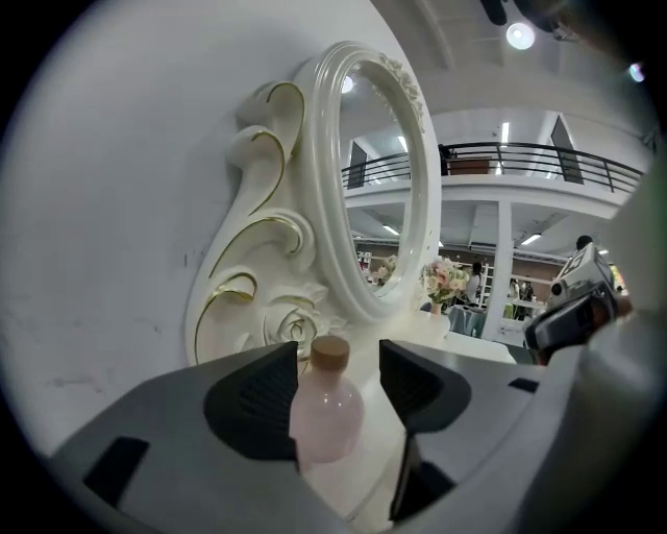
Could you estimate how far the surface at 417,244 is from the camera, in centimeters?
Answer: 47.7
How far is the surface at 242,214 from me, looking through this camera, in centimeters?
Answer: 10.6
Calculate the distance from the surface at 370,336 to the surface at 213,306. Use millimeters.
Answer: 279
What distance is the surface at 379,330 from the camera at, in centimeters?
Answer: 32.9
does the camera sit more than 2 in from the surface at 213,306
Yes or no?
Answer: Yes.
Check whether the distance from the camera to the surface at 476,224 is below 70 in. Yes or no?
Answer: No.
